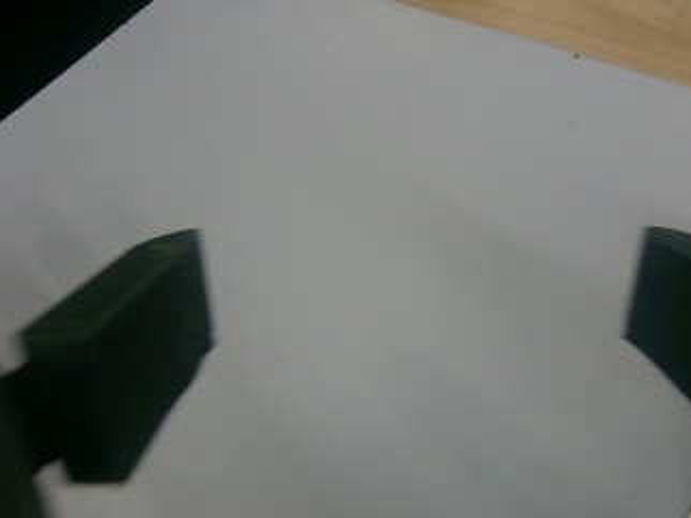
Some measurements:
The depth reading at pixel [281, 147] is 323 mm.
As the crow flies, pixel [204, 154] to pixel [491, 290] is 227 mm.
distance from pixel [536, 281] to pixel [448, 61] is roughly 175 mm
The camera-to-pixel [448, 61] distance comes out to 315 mm.
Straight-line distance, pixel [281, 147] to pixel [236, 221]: 61 mm.
